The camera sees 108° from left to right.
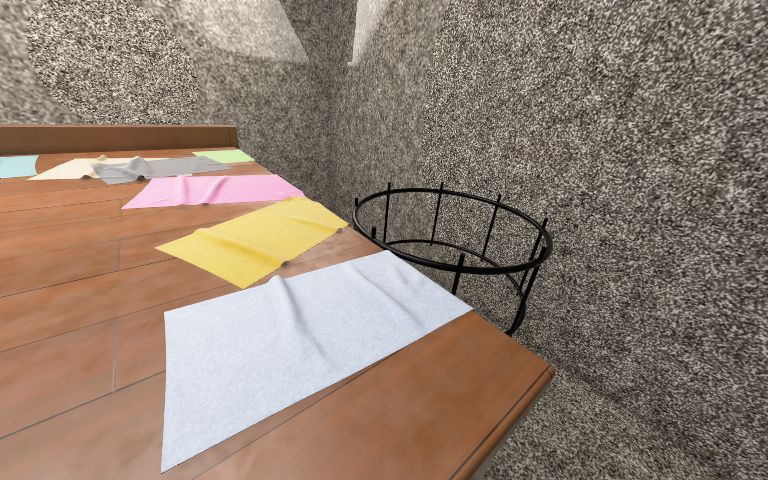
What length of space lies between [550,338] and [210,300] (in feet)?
4.678

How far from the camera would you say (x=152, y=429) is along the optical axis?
0.280 meters

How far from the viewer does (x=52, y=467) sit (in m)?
0.247

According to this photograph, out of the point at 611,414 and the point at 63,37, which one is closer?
the point at 611,414

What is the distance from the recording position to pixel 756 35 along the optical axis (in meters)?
0.709

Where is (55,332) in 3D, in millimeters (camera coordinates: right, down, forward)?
(-439, 123, 372)

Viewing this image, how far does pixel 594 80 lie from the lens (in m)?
0.976

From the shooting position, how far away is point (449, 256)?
1694mm

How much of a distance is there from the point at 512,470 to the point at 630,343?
65.7 centimetres

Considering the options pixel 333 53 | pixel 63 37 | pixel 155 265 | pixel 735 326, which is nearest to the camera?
pixel 155 265

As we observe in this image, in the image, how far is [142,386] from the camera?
0.317 m

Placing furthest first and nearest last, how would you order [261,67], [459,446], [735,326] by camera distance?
[261,67] > [735,326] > [459,446]

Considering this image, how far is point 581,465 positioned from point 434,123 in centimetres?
158.5

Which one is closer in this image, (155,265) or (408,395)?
(408,395)

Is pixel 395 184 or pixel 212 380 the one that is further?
pixel 395 184

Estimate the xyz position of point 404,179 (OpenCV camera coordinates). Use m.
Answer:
(0.136, -0.400, 1.844)

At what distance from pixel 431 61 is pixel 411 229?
0.974 metres

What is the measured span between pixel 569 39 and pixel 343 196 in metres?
1.862

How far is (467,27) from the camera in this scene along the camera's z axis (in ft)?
4.200

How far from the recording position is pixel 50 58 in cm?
135.7

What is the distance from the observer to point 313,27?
6.575 feet

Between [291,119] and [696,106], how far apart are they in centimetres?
218.6

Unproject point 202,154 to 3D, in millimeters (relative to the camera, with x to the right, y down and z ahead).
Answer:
(-851, -401, 1307)
